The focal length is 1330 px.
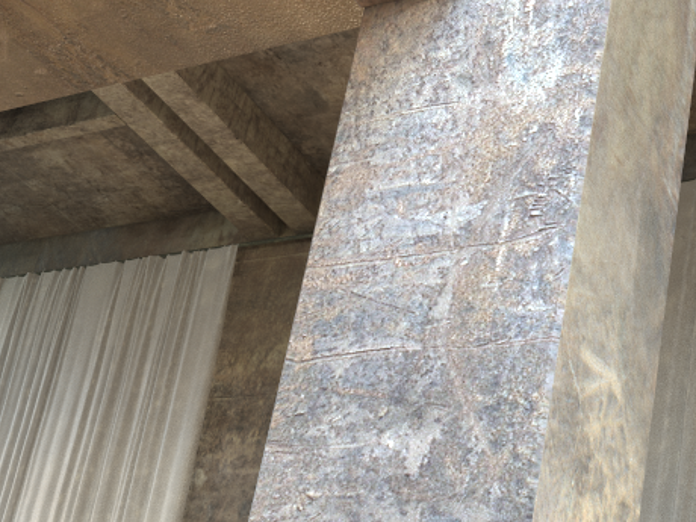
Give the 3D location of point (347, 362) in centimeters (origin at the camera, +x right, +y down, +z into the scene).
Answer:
(0, 24, 315)

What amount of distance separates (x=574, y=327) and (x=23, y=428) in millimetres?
14495

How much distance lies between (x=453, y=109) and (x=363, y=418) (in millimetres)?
839

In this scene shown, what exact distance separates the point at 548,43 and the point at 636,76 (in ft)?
0.86

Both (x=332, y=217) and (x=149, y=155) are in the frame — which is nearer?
(x=332, y=217)

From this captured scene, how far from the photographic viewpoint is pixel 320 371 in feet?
10.4

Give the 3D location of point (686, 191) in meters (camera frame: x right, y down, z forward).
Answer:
(3.33, -0.66, 13.39)

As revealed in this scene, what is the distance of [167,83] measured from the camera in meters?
14.0

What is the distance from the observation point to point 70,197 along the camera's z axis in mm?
17514

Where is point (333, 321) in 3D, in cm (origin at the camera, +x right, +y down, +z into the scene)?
(-3, 15, 324)

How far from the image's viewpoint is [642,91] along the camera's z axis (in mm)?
3473

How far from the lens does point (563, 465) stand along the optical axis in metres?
2.85

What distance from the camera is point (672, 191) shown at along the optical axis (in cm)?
362

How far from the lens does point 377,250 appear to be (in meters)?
3.29

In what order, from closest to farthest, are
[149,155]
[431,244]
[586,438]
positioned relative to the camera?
1. [586,438]
2. [431,244]
3. [149,155]

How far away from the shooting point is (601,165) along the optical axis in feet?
10.5

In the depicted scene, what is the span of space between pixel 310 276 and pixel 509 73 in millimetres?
687

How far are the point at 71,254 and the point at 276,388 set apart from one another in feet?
14.7

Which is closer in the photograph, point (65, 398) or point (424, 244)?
point (424, 244)

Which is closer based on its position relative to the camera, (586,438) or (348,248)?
(586,438)

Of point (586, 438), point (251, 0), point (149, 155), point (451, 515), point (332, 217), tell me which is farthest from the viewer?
point (149, 155)

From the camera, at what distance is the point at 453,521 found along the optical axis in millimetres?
2772

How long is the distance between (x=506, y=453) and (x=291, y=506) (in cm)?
54
